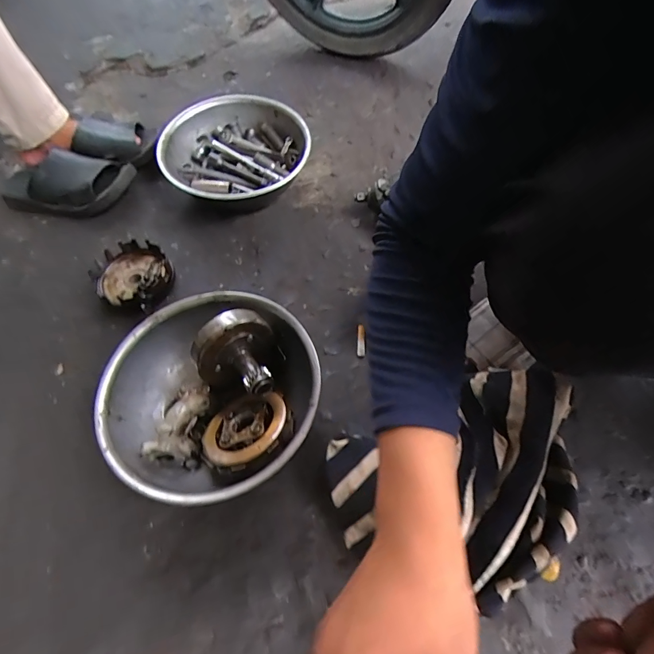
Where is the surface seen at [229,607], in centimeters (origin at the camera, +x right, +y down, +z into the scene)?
(-10.7, 30.8, 42.7)

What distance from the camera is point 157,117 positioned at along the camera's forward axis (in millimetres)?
939

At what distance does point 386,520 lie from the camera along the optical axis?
0.235m

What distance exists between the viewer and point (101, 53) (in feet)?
3.305

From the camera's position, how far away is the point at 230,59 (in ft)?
3.360

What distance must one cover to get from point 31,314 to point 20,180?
0.980 ft

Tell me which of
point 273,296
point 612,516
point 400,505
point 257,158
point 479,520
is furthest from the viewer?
point 257,158

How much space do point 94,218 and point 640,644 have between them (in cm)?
87.5

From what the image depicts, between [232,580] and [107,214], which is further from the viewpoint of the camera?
[107,214]

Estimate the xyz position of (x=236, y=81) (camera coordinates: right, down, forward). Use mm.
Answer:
(-223, -601, 951)

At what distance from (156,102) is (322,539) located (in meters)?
1.015

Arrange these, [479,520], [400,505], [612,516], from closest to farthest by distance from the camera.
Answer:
1. [400,505]
2. [479,520]
3. [612,516]

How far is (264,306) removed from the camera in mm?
529

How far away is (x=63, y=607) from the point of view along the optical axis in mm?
425

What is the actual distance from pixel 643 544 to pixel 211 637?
0.476 meters

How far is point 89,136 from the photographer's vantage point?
723mm

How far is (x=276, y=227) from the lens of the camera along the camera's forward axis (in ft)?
2.214

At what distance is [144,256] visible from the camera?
0.643m

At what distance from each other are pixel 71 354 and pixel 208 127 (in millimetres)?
483

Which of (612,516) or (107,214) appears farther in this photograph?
(107,214)

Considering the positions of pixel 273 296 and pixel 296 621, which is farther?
pixel 273 296

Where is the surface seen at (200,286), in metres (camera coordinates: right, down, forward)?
(-0.205, -0.066, 0.630)

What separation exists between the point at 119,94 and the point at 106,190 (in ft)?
1.299
